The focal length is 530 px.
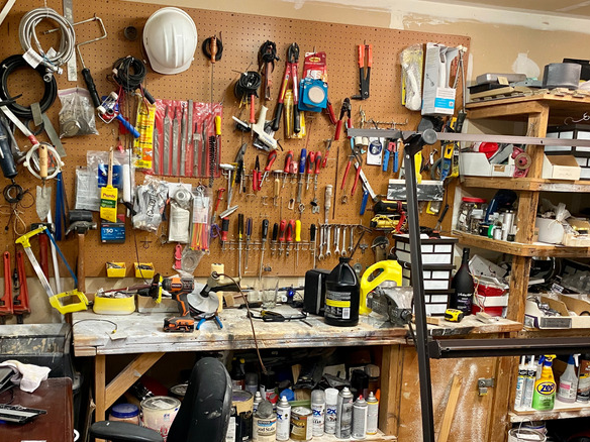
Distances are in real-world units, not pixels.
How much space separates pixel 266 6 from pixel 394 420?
6.77 feet

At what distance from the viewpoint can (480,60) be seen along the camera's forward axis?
292 centimetres

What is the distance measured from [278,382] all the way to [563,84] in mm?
1916

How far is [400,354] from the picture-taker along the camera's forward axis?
94.6 inches

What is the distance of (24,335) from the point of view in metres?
2.38

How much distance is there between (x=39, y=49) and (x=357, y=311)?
70.9 inches

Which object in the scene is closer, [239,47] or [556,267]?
[239,47]

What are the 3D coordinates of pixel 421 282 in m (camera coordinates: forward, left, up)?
(1.79, -0.43, -0.21)

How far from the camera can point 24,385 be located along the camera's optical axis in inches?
69.0

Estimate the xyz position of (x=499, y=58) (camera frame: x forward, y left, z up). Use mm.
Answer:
(2949, -1132, 903)

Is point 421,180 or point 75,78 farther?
point 421,180

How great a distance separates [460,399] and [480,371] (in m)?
0.16

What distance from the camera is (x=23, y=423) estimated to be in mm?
1510

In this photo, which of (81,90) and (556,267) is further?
(556,267)

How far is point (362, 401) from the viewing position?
2393mm

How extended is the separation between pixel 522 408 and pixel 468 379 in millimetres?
372

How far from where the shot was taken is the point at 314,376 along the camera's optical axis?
255 centimetres

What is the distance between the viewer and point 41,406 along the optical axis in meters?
1.64

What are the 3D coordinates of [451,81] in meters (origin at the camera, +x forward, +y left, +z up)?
(2.86, -0.84, 0.75)

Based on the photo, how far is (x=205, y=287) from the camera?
2420mm

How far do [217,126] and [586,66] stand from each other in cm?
188
